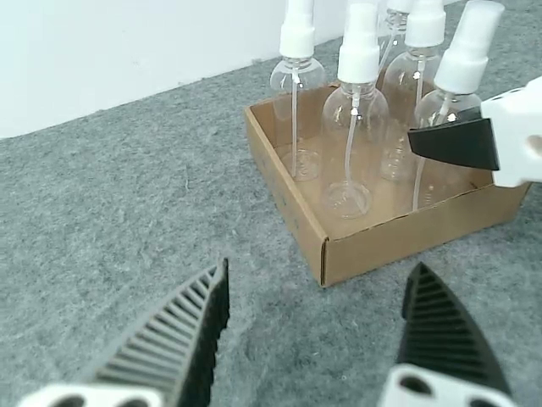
farther from camera: the box at pixel (356, 247) than the point at (173, 156)?
A. Yes B. No
B.
Estimate the camera's range to the bottles at pixel (353, 128).
A. 807 millimetres B. 1491 millimetres C. 236 millimetres D. 436 millimetres
C.
What depth would a depth sensor at the camera report for the point at (163, 119)?
A. 371 millimetres B. 206 millimetres C. 115 millimetres D. 668 millimetres
A.
checking depth order, the point at (520, 172) or the point at (427, 138) nearer the camera?
A. the point at (427, 138) B. the point at (520, 172)
B.
Work out how far the point at (482, 237) is from the camera's viewpoint.
A. 128 millimetres B. 240 millimetres
B.
